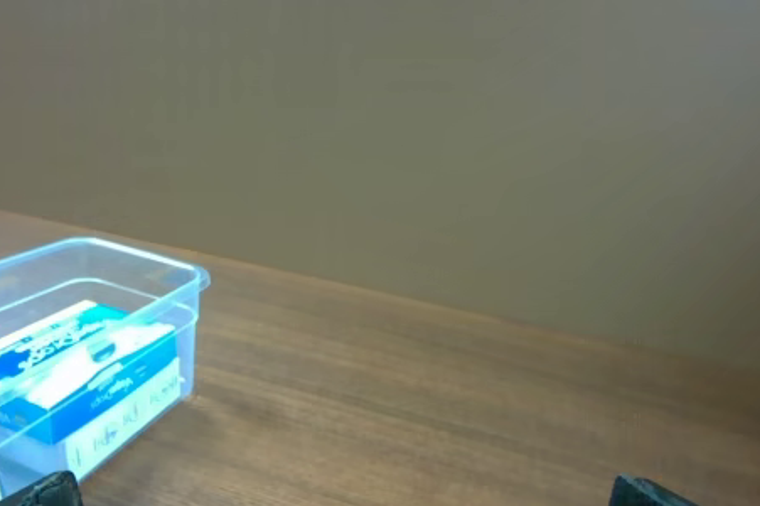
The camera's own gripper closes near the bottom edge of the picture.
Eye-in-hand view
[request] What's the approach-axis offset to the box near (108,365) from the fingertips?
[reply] Roughly 21.3 centimeters.
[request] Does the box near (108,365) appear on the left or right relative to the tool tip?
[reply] Hmm, left.
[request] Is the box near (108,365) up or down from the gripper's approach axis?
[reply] Move the gripper down.
